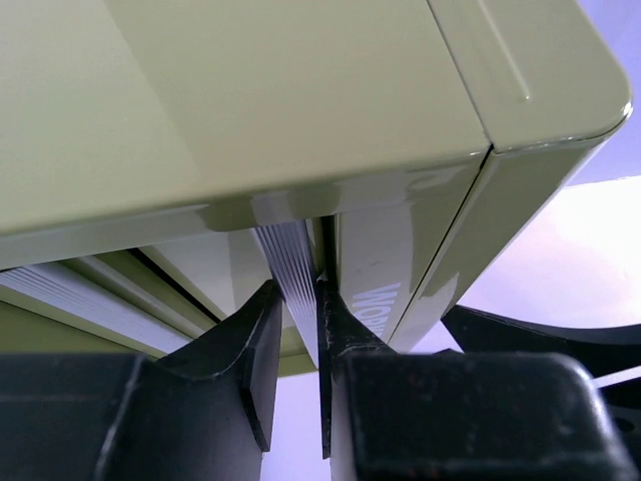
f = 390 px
**Question:** What's the distance to the point at [204, 214] from the camera position (centimetres)? No need to be exact. Reply in plain English.
**Answer:** Along the camera's viewing axis, the point at [204, 214] is 8 centimetres out.

**Question:** how about the point at [263, 366], is it farther than 5.4 centimetres from the camera
**Answer:** yes

**Question:** How do the point at [209, 383] and the point at [263, 313] compare, which is closer to the camera? Reply in plain English.
**Answer:** Comparing the point at [209, 383] and the point at [263, 313], the smaller distance from the camera belongs to the point at [209, 383].

**Question:** Roughly how far is the point at [47, 96] from the point at [536, 40] in the actual scene (centimetres)? No need to be exact. Reply in plain English.
**Answer:** The direct distance between the point at [47, 96] and the point at [536, 40] works out to 10 centimetres.

**Question:** At what distance from the camera does the point at [47, 96] appear (centimetres)? No need to be exact. Reply in plain English.
**Answer:** In this image, the depth of the point at [47, 96] is roughly 8 centimetres.

